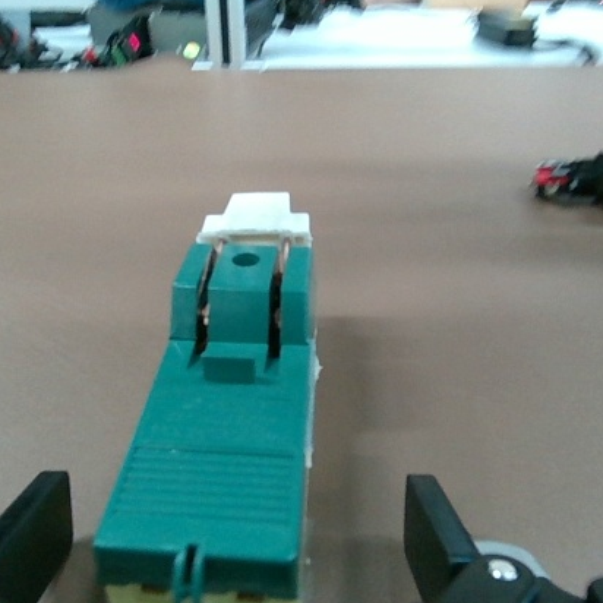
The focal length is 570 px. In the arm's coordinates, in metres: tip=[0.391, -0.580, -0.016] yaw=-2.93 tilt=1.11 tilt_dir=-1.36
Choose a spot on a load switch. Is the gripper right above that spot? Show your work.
Load switch: pixel (231, 448)
Going straight down, the gripper lands at: (238, 506)
Offset right in the image ~ 0.000 m
Offset up in the image ~ -0.013 m, ignoring height (the point only appears above the landing spot because of the viewpoint)
Image right, in the arm's axes = (cos(yaw), sin(yaw)) = (cos(-2.93), sin(-2.93)) = (-0.978, -0.210)
Image up, in the arm's axes = (-sin(yaw), cos(yaw)) = (0.210, -0.978)
Move = offset right * image right + offset up * image up = 0.000 * (-0.978, -0.210) + (-0.013) * (0.210, -0.978) = (-0.003, 0.013) m
New position = tip + move = (0.391, -0.580) + (-0.003, 0.013) = (0.388, -0.567) m
Length of the move = sqrt((-0.003)**2 + 0.013**2) = 0.013 m
Lined up (within 0.02 m)? 0.013 < 0.02, so yes
